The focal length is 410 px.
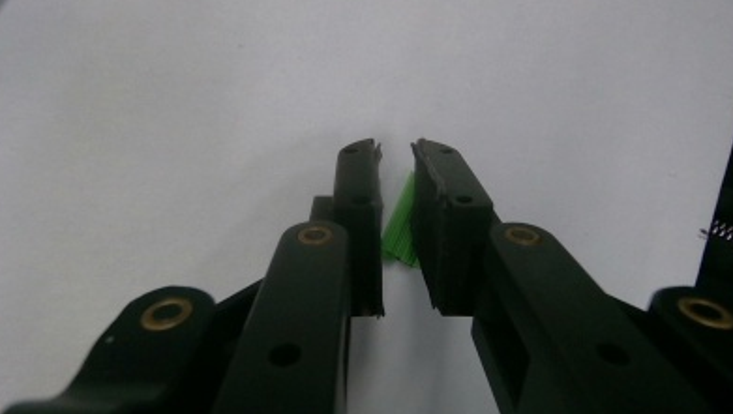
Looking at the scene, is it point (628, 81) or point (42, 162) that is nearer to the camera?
point (42, 162)

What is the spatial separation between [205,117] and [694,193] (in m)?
0.153

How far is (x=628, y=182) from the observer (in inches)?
4.99

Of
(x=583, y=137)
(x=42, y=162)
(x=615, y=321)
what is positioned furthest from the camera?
(x=583, y=137)

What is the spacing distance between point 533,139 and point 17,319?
0.476ft

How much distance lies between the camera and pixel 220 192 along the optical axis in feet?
0.356

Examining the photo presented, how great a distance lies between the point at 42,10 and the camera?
11.0 centimetres

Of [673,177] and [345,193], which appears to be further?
[673,177]

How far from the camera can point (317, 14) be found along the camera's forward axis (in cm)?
12.2

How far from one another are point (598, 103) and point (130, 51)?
5.56 inches

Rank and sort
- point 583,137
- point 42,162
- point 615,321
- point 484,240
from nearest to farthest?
1. point 615,321
2. point 484,240
3. point 42,162
4. point 583,137

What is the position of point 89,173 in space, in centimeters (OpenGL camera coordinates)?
(-7.1, 0.9, -10.5)

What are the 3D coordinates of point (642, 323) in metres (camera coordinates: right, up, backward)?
(0.044, -0.019, -0.064)

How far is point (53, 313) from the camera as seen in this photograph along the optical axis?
0.098 meters

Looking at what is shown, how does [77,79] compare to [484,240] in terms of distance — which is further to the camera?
[77,79]

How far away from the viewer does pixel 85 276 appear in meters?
0.100

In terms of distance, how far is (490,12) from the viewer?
130 mm

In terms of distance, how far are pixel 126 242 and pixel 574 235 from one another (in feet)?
0.409

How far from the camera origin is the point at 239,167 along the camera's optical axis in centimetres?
11.0

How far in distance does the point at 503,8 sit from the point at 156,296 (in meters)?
0.129

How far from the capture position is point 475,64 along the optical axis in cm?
12.6

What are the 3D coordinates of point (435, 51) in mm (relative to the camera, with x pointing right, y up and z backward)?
(21, 48, -125)

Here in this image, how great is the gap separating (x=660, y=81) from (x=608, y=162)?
0.037m
